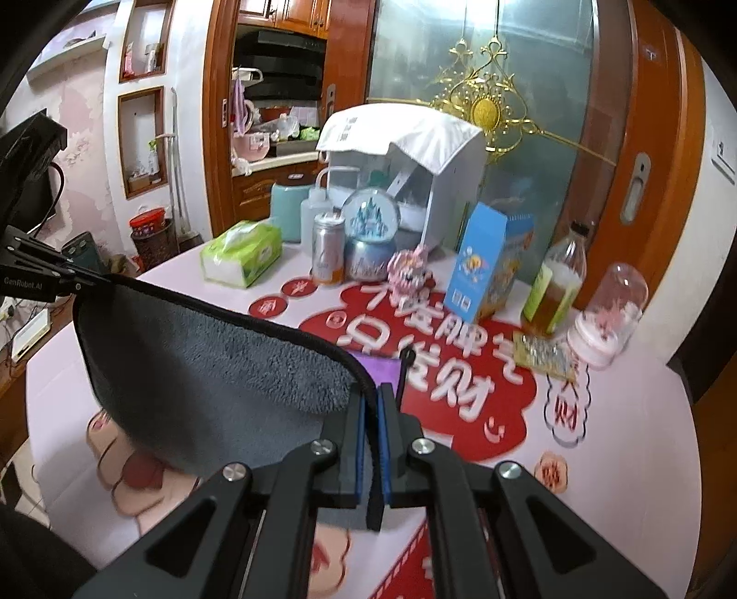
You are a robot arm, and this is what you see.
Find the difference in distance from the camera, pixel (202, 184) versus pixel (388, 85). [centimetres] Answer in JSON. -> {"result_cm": 61.4}
